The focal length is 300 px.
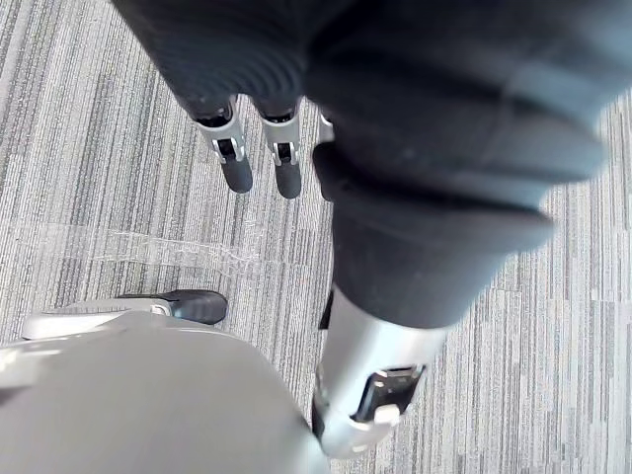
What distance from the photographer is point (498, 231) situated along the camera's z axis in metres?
0.048

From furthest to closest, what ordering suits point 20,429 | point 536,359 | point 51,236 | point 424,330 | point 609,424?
point 609,424 > point 536,359 > point 51,236 > point 20,429 > point 424,330

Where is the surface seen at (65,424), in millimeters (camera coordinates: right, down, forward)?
(-81, 56, 92)

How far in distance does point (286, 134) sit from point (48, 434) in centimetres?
14.3

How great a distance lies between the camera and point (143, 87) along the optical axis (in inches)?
21.91

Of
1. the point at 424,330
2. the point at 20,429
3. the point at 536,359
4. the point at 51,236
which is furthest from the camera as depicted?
the point at 536,359

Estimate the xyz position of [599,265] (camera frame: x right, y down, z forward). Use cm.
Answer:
(96.8, 6.9, 104.3)

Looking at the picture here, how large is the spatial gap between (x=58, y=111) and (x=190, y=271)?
35.2 centimetres

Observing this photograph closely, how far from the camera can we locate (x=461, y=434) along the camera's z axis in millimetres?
754

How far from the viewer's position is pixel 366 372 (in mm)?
80

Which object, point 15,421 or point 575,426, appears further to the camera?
point 575,426

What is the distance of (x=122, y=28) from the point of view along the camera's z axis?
0.553 metres

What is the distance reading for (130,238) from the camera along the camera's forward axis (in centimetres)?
53.1

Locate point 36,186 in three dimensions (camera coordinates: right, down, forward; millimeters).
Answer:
(-481, -99, 493)

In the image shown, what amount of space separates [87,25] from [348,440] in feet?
2.541

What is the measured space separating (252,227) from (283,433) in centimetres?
51.9

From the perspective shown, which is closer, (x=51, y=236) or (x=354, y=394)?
(x=354, y=394)

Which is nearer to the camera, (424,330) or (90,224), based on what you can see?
(424,330)

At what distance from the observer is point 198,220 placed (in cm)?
57.0

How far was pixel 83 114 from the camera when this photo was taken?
1.715 feet

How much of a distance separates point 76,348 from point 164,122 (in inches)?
21.88

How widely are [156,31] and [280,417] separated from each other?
0.125 metres

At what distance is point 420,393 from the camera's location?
0.716m
